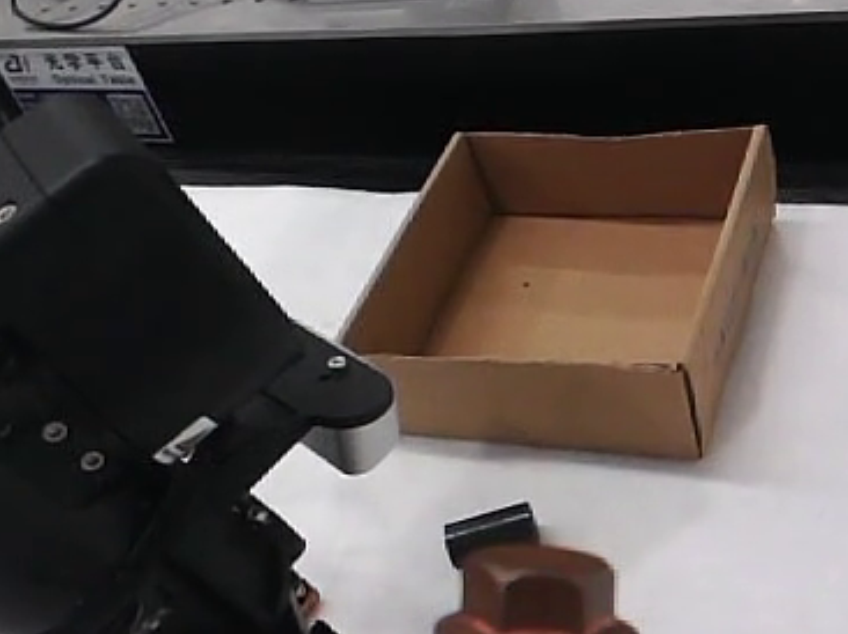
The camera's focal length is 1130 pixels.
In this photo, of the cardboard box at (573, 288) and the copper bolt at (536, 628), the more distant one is the cardboard box.
